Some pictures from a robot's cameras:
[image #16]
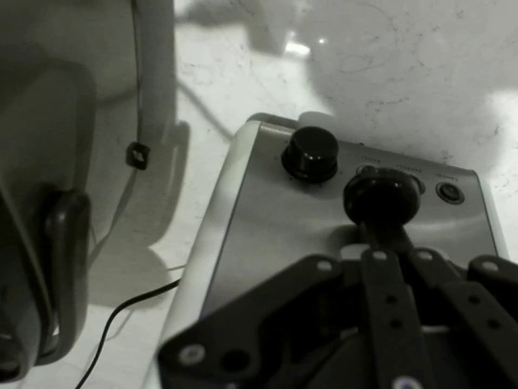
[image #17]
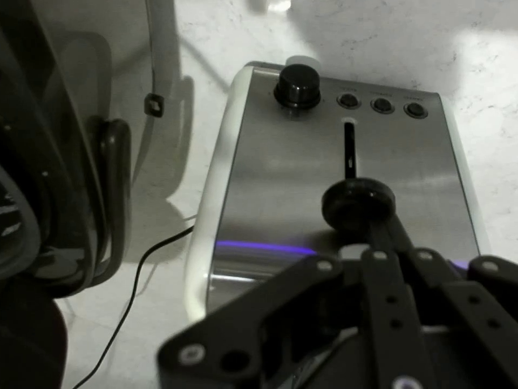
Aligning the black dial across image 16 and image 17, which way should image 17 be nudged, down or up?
Down

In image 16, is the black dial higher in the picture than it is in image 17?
No

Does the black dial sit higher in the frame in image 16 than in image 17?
No

